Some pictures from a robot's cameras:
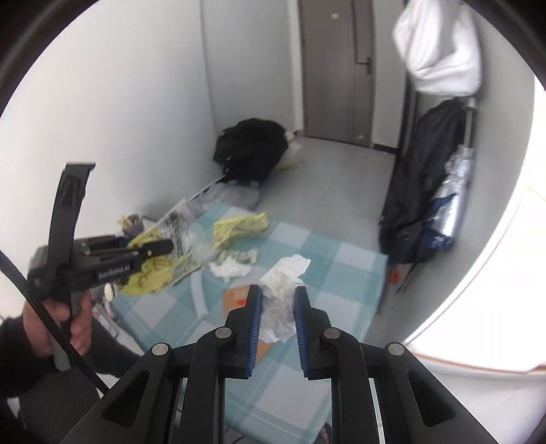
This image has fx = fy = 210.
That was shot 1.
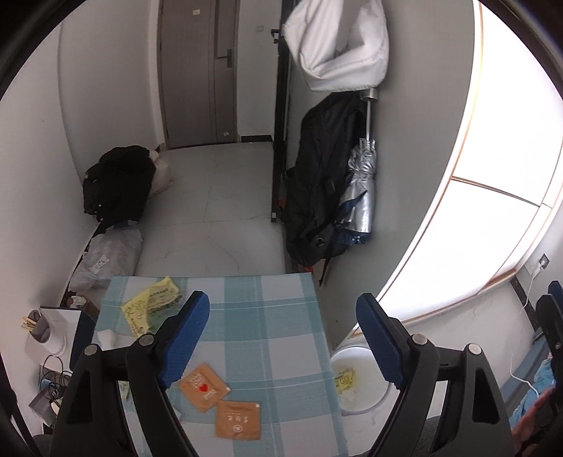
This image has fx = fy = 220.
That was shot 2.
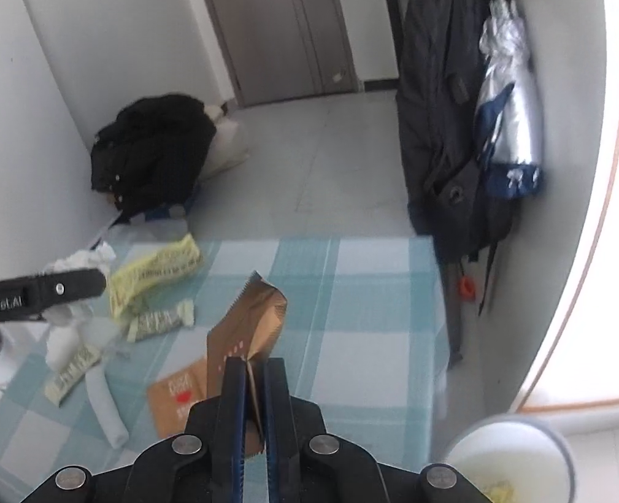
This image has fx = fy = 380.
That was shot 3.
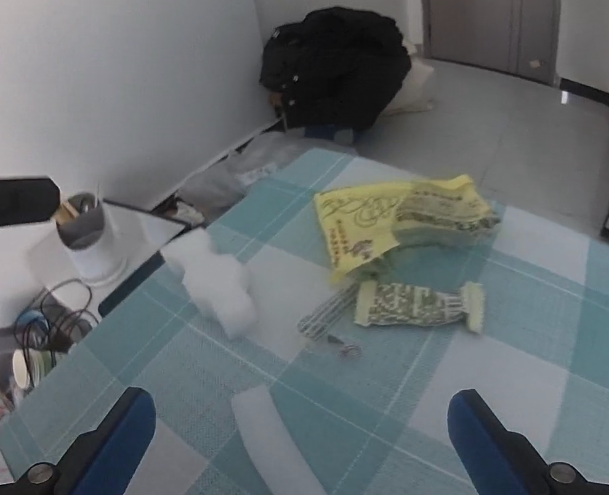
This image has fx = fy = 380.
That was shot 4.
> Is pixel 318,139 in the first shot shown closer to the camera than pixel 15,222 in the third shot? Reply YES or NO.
NO
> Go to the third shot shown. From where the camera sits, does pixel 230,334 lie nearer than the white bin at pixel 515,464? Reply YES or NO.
YES
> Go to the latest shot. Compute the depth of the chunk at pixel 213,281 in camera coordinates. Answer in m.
0.2
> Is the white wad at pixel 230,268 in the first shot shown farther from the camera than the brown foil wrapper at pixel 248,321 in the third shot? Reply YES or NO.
YES
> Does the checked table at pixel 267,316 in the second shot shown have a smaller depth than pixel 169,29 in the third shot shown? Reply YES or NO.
YES
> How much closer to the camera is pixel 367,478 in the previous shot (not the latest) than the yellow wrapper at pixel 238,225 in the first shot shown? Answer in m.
0.4
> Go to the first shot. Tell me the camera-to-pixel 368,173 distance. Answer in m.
1.6
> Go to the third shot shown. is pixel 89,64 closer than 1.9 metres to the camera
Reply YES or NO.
YES
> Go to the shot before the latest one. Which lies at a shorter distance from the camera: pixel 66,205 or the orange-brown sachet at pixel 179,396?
orange-brown sachet at pixel 179,396
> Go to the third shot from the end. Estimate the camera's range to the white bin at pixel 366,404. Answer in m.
0.4
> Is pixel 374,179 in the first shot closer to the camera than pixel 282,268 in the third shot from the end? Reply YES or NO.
NO
